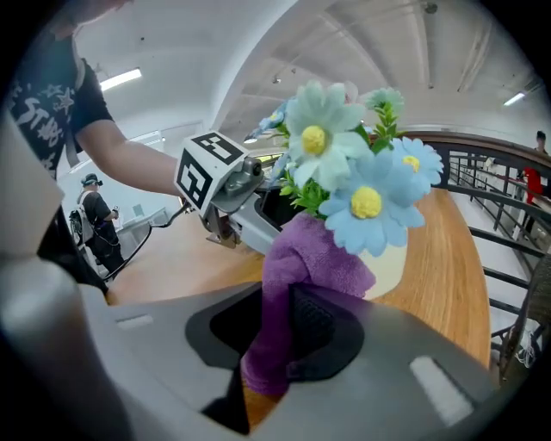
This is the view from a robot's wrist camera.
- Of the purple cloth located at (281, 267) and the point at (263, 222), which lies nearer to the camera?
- Looks like the purple cloth located at (281, 267).
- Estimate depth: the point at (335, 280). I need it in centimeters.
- That's 9.4cm.
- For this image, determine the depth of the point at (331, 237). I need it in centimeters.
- About 10.1cm from the camera.
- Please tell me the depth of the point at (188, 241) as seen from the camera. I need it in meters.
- It's 0.319m away.
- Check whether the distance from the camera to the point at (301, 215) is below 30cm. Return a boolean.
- True
